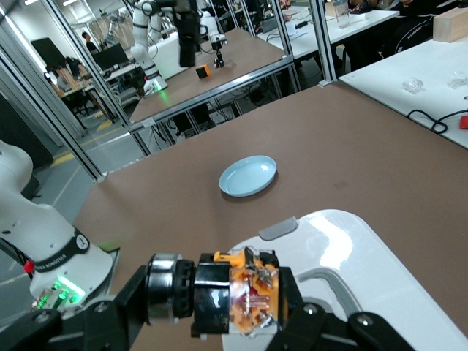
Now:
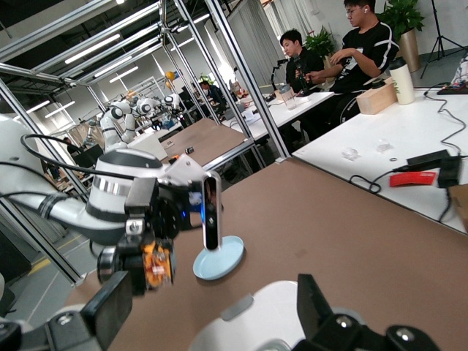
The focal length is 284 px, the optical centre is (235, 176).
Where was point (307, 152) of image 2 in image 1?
[358, 78]
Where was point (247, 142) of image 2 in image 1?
[286, 59]
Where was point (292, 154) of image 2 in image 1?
[338, 78]
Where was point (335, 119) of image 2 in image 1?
[389, 48]
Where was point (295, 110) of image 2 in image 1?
[347, 29]
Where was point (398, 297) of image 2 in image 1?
[454, 247]
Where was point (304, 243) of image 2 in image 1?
[346, 175]
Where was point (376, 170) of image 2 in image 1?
[445, 108]
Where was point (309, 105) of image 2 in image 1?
[365, 25]
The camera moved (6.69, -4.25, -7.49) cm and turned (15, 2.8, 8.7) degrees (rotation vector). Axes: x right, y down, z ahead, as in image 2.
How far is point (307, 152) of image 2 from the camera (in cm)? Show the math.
Same point in image 1: (358, 78)
Lens distortion: small
With the camera's turn undone = (358, 78) rotated by (-15, -2.8, -8.7) degrees = (326, 142)
Disparity in x = 326 - 307 = 19 px
Pixels from centre = 326 - 235 = 91 px
Depth = (focal length × move right - pixels from centre × move ahead) / disparity = (284 × 6.69 - 91 × (-7.49)) / 19 = (1899.96 - (-681.59)) / 19 = 2581.55 / 19 = 135.9 cm
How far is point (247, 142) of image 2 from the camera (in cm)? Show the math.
Same point in image 1: (286, 59)
Lens distortion: small
With the camera's turn undone = (286, 59) rotated by (-15, -2.8, -8.7) degrees = (257, 135)
Disparity in x = 257 - 247 = 10 px
Pixels from centre = 257 - 235 = 22 px
Depth = (focal length × move right - pixels from centre × move ahead) / disparity = (284 × 6.69 - 22 × (-7.49)) / 10 = (1899.96 - (-164.78)) / 10 = 2064.74 / 10 = 206.5 cm
